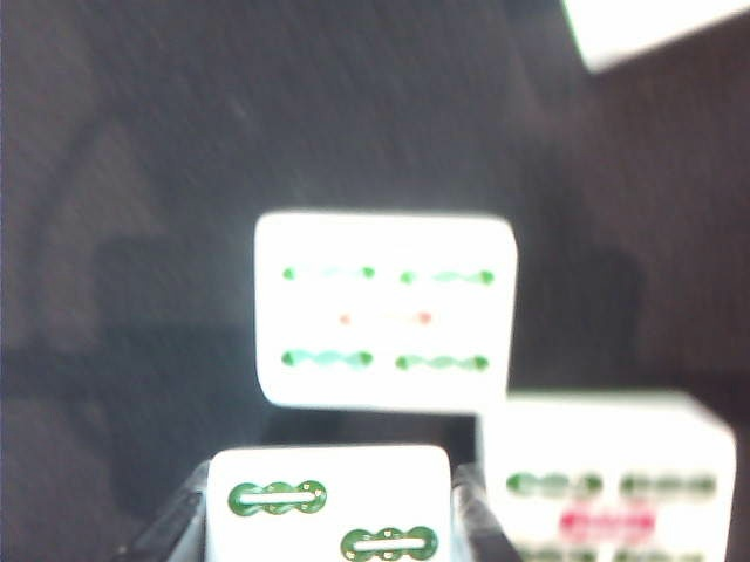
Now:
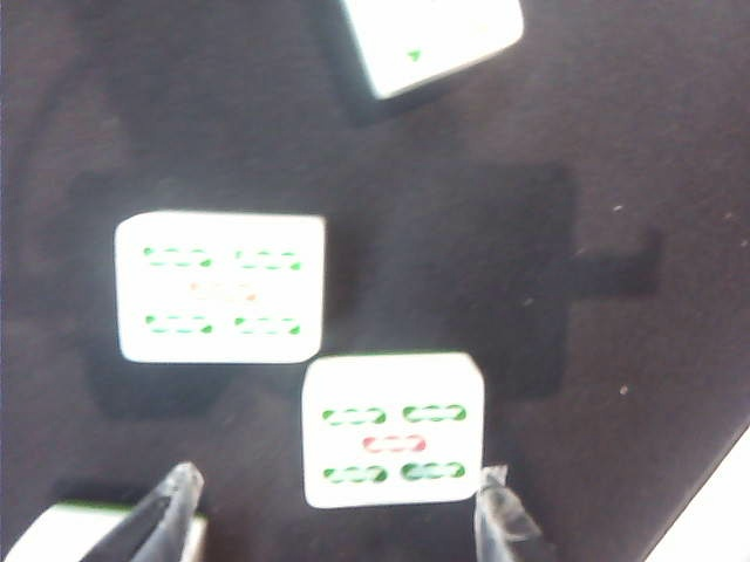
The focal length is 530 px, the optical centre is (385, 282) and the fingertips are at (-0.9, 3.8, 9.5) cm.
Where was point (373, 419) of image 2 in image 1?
[579, 488]
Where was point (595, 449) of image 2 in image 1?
out of view
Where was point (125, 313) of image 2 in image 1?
[263, 341]
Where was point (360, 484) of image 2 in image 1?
out of view
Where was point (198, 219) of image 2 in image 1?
[357, 218]
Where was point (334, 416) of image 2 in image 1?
[526, 482]
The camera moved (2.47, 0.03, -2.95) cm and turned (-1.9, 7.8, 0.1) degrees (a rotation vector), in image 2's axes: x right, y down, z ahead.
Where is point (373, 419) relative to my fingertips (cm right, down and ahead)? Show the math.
Match in image 1: (579, 488)
Lens distortion: small
With the camera's turn undone = (579, 488) rotated by (1.9, -7.8, -0.1) degrees = (499, 460)
Disparity in x = 499 - 373 = 126 px
Pixels from centre = 499 - 385 = 114 px
Depth = (focal length * move right - pixels from centre * move ahead) / disparity = (530 * 2.47 - 114 * (-2.95)) / 126 = (1309.1 - (-336.3)) / 126 = 1645.4 / 126 = 13.1 cm
Right of the camera = (x - centre x) * depth / focal length = (373 - 385) * 13.1 / 530 = -0.3 cm
Down from the camera = (y - centre y) * depth / focal length = (419 - 282) * 13.1 / 530 = 3.4 cm
From the fingertips = (right, down, depth) - fingertips = (-0.3, 3.4, 13.1) - (-0.9, 3.8, 9.5) = (0.6, -0.4, 3.6) cm
Between the fingers? no
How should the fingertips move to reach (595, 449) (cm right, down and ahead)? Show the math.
Match in image 1: out of view, so can't triangulate
Depth by eye ~ 16.3 cm
Right of the camera = (x - centre x) * depth / focal length = (595 - 385) * 16.3 / 530 = 6.5 cm
Down from the camera = (y - centre y) * depth / focal length = (449 - 282) * 16.3 / 530 = 5.1 cm
From the fingertips = (right, down, depth) - fingertips = (6.5, 5.1, 16.3) - (-0.9, 3.8, 9.5) = (7.4, 1.3, 6.8) cm
Between the fingers? no
